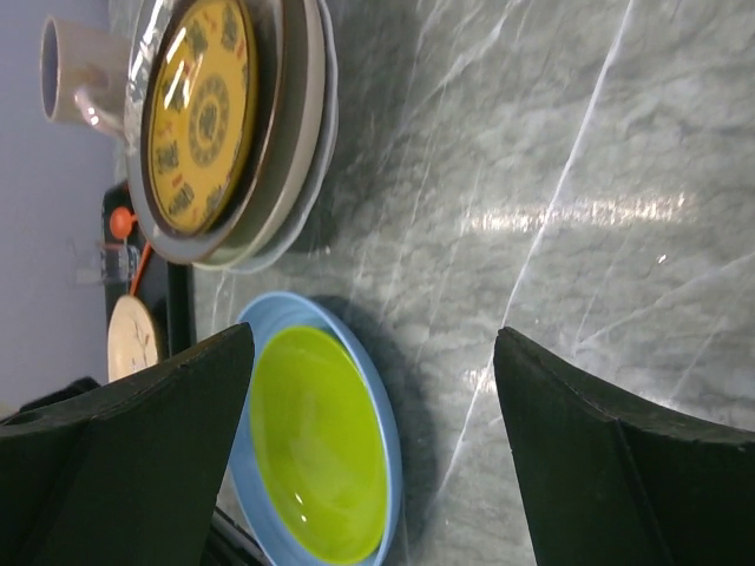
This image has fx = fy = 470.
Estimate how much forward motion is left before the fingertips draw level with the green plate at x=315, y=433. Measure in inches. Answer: Close to 1.7 inches.
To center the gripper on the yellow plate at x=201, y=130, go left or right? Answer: That's left.
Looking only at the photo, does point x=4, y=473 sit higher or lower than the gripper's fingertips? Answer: In the photo, point x=4, y=473 appears lower than the gripper's fingertips.
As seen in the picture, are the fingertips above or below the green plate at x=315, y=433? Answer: The fingertips appear above the green plate at x=315, y=433 in the picture.
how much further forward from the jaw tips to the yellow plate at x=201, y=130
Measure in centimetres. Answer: Roughly 17.5 centimetres ahead of the tips.
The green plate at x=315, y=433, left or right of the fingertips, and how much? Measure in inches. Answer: 1.7 inches to the left.
